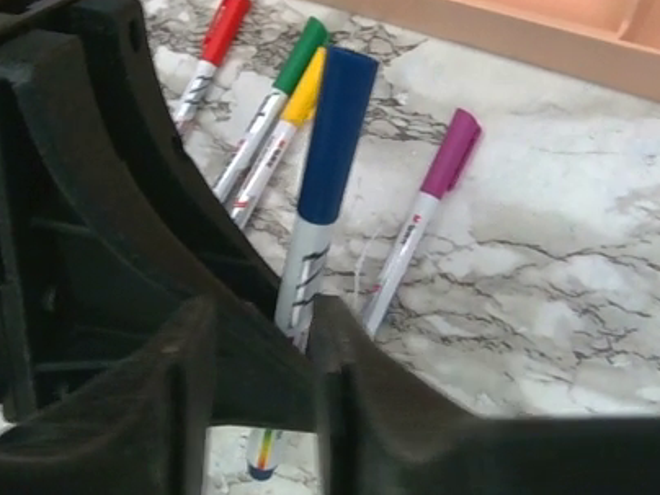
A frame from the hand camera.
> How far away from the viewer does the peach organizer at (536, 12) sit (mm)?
It's roughly 274 millimeters from the lens.
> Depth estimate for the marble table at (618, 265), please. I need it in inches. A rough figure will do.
Its depth is about 11 inches.
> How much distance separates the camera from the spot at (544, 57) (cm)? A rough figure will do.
The camera is 28 centimeters from the spot at (544, 57).
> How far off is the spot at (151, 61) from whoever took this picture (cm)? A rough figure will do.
The depth is 16 centimeters.
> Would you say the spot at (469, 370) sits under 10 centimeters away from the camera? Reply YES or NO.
NO
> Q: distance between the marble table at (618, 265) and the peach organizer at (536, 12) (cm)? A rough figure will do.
Best guess: 11 centimeters.
